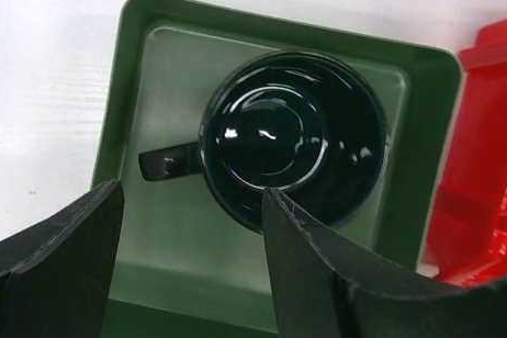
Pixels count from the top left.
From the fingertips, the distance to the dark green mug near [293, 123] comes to 13.6 cm.
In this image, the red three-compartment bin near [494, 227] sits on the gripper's right.
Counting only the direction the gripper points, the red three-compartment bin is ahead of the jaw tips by 2.0 cm.
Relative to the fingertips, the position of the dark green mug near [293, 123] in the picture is higher.
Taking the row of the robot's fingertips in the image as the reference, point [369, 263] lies below it.
